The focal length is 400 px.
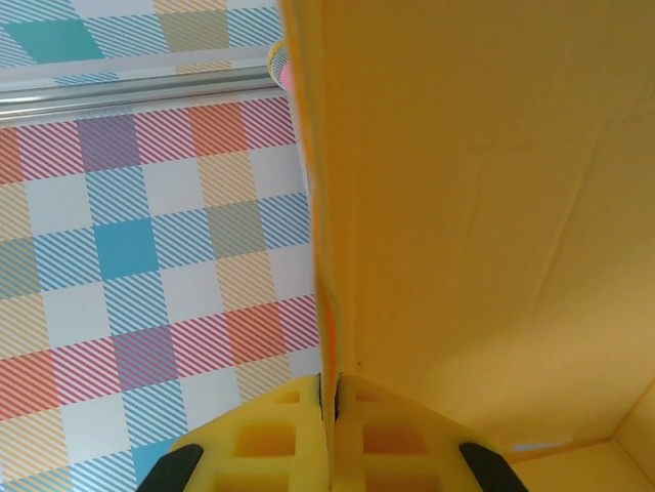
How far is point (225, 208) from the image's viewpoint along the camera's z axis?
0.67 m

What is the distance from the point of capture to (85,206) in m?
0.63

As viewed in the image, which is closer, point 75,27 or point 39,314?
point 75,27

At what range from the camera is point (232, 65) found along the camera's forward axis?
2.120ft

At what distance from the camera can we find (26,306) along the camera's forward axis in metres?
0.60

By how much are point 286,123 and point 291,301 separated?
1.012ft

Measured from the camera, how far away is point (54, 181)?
2.049ft

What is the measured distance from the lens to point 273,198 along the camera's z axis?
68.6 cm

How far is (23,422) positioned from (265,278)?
0.41 m

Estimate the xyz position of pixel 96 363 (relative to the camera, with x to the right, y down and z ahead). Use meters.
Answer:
(-0.347, 0.178, 0.612)

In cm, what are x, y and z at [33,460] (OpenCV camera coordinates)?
(-42.4, 31.2, 58.4)

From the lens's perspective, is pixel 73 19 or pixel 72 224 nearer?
pixel 73 19

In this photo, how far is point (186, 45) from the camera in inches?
22.49

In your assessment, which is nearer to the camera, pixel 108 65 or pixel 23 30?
pixel 23 30

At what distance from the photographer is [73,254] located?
0.62 m

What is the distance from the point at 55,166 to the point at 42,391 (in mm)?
343

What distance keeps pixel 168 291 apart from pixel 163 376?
0.13 m
